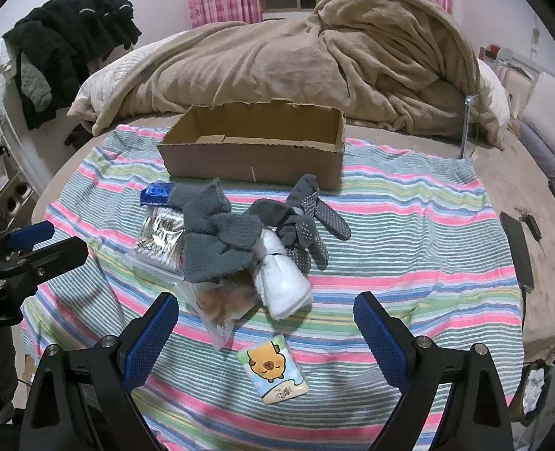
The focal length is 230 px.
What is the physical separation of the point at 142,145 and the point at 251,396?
504 millimetres

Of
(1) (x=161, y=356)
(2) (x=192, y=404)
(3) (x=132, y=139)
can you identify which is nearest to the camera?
(2) (x=192, y=404)

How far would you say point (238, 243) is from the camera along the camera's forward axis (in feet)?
0.62

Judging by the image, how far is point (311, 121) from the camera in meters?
0.33

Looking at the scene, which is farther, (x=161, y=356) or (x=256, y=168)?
(x=256, y=168)

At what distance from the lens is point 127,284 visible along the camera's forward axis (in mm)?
247

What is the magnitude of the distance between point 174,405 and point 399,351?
0.24 metres

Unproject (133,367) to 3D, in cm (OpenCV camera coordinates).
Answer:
(-5.0, 5.0, 5.8)

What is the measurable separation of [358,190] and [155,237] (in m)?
0.26

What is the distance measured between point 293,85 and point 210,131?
0.23 metres

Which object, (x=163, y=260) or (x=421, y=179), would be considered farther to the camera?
(x=421, y=179)

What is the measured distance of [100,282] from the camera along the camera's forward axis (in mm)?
221

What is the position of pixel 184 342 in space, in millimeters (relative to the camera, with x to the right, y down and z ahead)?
(-100, 128, 213)

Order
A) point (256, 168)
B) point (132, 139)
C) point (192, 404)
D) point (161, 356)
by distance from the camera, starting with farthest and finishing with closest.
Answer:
point (132, 139)
point (256, 168)
point (161, 356)
point (192, 404)

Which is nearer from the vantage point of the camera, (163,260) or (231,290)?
(231,290)

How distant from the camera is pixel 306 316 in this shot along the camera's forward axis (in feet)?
0.70

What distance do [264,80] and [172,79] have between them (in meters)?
0.26

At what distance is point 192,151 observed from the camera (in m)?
0.28

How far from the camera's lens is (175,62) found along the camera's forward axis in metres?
0.50

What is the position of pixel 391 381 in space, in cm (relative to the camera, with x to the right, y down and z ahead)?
(4.5, 6.0, 6.6)

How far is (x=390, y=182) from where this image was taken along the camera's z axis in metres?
0.29

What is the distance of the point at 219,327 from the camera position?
191 mm

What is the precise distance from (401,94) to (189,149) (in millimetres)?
476
